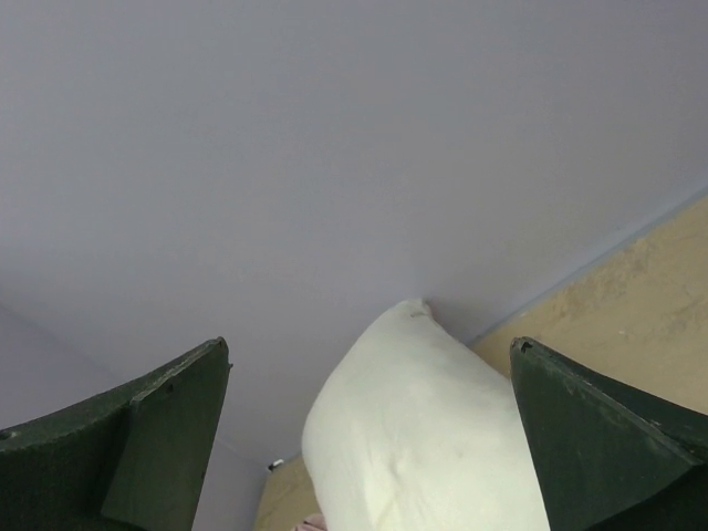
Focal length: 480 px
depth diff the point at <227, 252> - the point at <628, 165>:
0.141 meters
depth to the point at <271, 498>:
1.005 meters
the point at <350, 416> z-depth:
0.588 meters
